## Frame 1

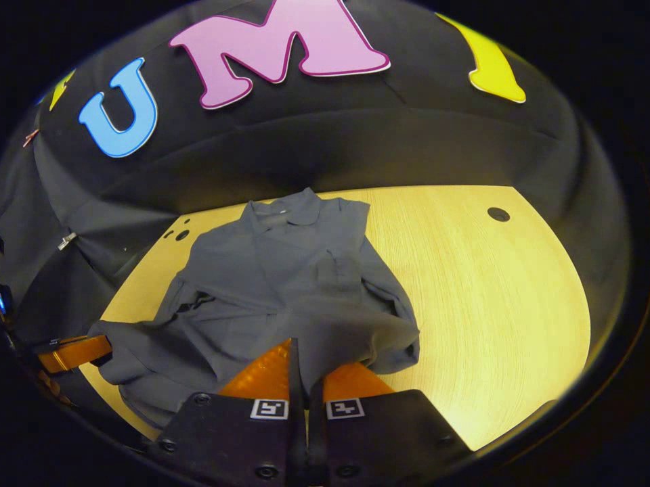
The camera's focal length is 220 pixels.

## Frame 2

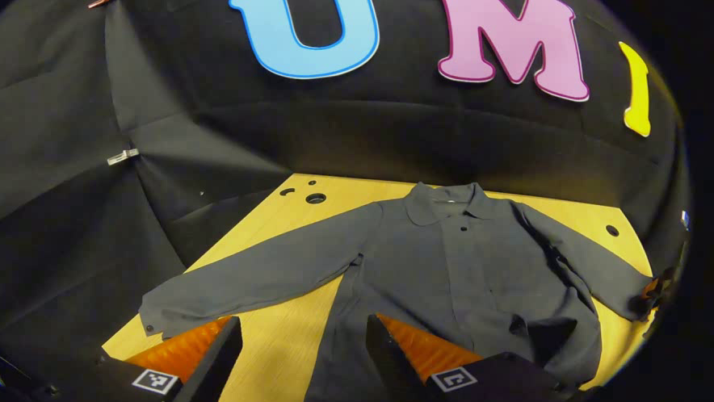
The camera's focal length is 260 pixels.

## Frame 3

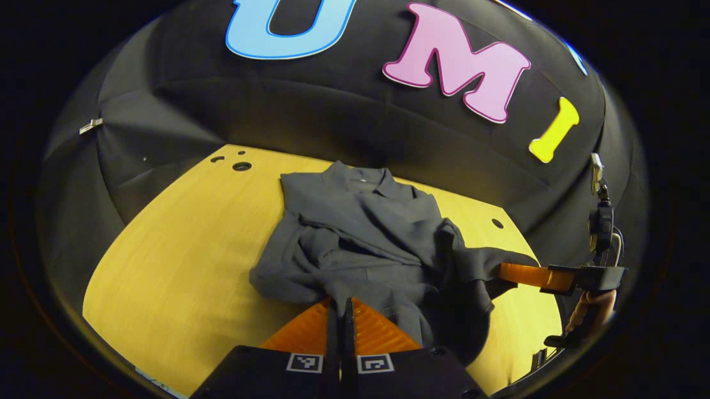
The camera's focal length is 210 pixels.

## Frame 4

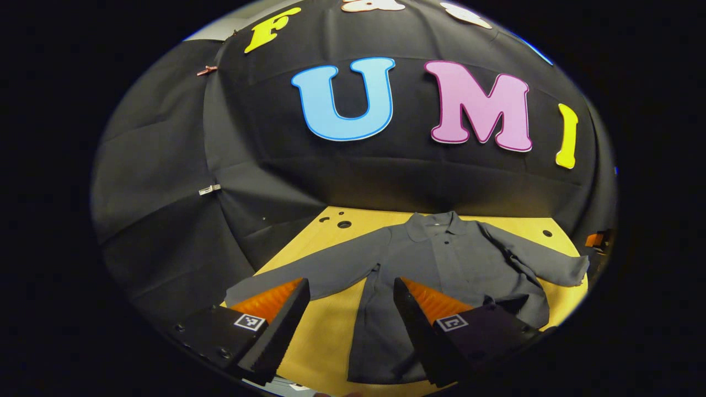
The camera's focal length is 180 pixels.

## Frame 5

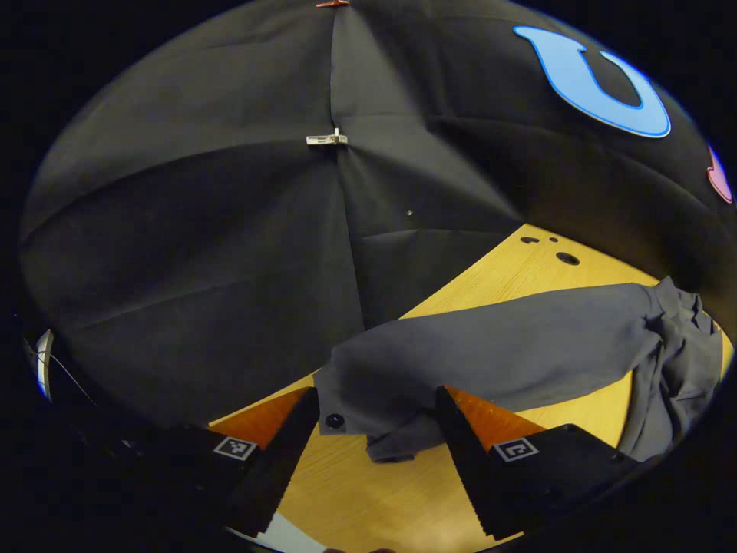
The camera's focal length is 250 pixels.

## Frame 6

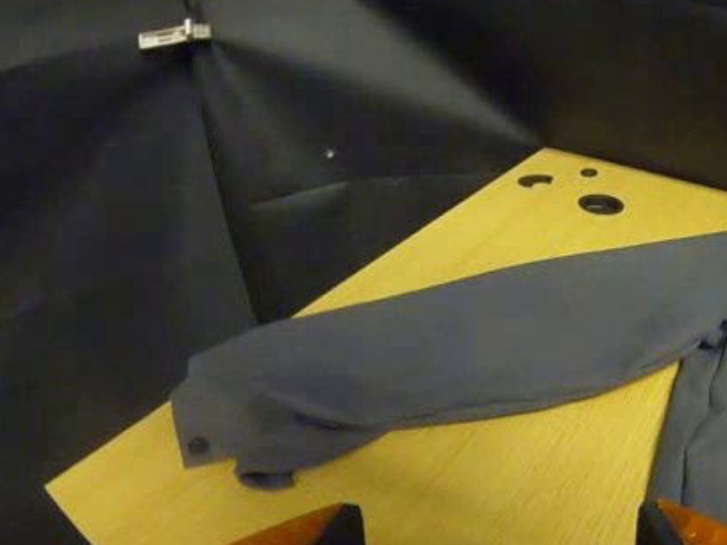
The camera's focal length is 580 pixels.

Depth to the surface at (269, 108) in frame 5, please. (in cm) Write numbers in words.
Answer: Thirty-eight centimetres
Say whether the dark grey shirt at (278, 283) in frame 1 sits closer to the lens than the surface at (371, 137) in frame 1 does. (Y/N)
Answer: Y
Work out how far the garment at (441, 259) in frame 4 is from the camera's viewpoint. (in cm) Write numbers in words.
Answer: Forty-one centimetres
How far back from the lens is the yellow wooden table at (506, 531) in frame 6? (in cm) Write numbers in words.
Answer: Twenty-nine centimetres
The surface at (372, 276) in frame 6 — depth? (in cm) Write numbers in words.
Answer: Fifty-six centimetres
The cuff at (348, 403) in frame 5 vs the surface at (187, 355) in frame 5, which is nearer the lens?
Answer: The cuff at (348, 403) in frame 5
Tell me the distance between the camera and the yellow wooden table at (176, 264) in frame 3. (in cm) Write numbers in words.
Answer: Twenty centimetres
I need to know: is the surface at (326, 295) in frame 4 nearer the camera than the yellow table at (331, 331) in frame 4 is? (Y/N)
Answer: N
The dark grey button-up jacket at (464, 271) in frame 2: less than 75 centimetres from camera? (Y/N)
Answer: Y
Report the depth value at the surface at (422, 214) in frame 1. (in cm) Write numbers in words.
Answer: Forty-one centimetres
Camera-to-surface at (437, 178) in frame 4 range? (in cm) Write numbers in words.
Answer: Fifty-three centimetres
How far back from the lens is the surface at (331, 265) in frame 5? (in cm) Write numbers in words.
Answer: Sixty-two centimetres
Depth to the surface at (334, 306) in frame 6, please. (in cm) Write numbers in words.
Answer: Fifty-two centimetres
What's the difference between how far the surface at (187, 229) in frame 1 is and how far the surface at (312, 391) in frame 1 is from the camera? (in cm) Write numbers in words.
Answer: Forty-eight centimetres
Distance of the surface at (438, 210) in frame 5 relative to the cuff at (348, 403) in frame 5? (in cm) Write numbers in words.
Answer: Fifty-three centimetres
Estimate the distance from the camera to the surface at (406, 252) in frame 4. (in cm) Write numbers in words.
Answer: Forty-six centimetres
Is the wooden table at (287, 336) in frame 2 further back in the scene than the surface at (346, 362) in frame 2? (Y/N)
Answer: Y
